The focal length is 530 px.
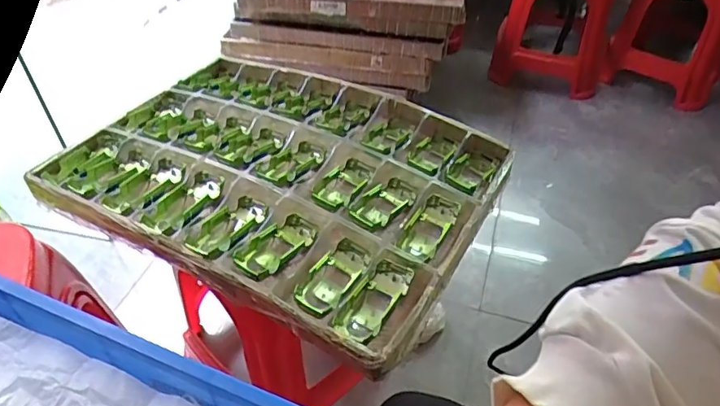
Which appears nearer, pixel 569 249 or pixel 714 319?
pixel 714 319

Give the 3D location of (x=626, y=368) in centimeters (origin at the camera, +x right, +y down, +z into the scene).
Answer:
(12.7, 7.9, 25.0)

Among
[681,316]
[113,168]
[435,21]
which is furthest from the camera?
[435,21]

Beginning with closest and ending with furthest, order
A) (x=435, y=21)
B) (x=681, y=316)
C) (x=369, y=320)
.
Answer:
(x=681, y=316) < (x=369, y=320) < (x=435, y=21)

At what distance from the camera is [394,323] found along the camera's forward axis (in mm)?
679

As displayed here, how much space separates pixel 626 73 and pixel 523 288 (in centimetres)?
132.5

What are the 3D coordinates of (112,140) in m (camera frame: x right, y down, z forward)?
(-0.436, -0.110, 0.933)

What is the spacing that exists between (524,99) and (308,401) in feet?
5.057

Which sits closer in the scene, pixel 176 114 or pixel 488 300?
pixel 176 114

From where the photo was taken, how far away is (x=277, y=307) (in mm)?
638

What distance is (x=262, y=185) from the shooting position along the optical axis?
2.610 feet

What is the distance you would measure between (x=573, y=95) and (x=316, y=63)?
3.366 feet

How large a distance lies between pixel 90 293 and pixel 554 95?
1.809 meters

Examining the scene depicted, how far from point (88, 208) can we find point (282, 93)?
17.41 inches

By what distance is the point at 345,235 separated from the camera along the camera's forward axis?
2.411ft

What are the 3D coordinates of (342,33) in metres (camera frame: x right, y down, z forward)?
(-0.054, -0.539, 1.680)

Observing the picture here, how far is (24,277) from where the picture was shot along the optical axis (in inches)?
27.25

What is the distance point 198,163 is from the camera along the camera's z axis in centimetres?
83.8

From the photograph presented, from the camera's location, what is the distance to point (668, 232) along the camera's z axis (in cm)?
30.7

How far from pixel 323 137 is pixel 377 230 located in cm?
22.3

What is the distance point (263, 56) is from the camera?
5.596 ft

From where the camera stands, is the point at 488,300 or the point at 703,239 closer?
the point at 703,239

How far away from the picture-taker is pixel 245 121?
96.2 centimetres
